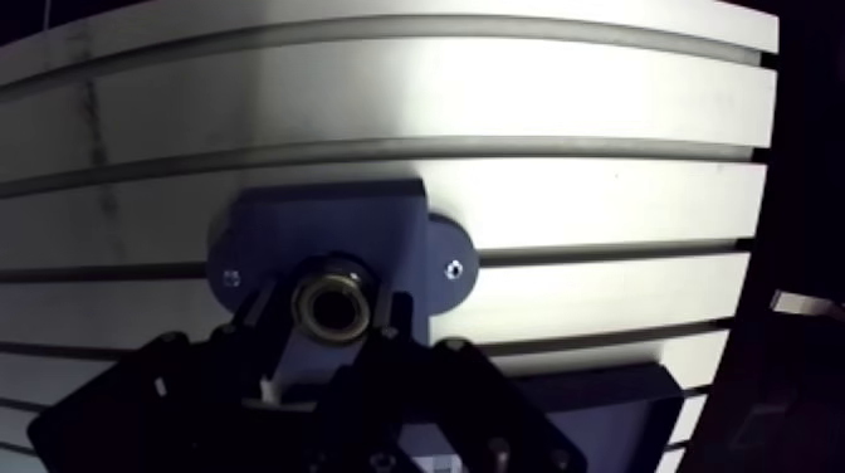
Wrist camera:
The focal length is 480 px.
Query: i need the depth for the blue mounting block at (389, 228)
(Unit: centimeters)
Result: 18.0 centimetres
